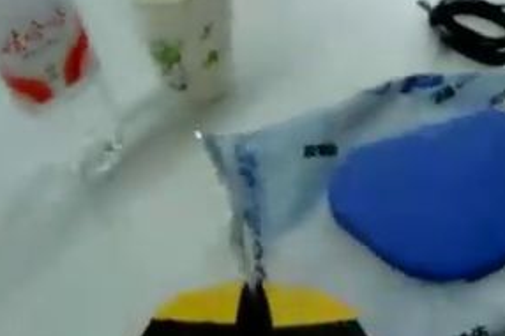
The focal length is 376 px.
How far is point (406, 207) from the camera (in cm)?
12.9
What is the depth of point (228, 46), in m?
0.231
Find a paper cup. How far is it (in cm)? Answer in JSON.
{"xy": [186, 27], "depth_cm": 19.9}
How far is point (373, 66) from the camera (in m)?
0.258
